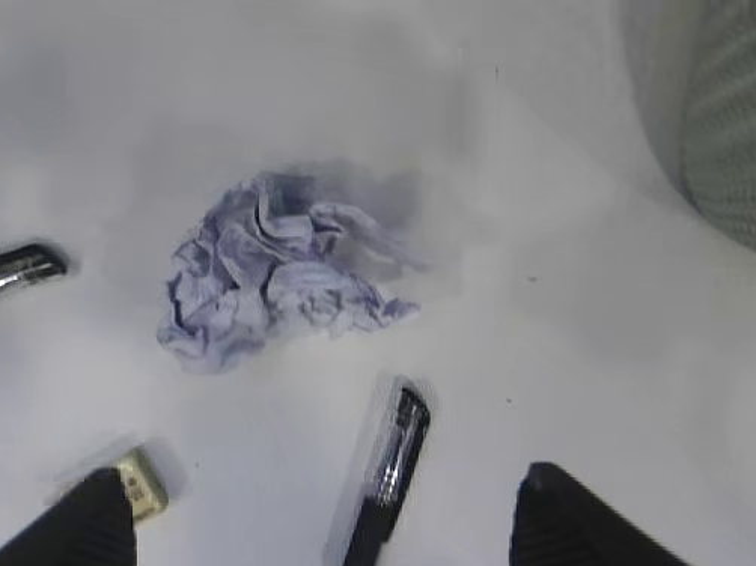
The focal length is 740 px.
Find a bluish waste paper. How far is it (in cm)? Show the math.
Position in the image: (273, 264)
Edge pixels: (168, 292), (392, 232)
Size in the image = √((392 − 168)² + (292 − 232)²) = 232 px
Physical size ≈ 6.8 cm
Distance from the camera = focal length × physical size ÷ size in the image = 740 × 6.8 ÷ 232 = 21.7 cm
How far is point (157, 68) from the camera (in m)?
0.240
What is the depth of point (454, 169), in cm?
24.3
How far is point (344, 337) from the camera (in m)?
0.247
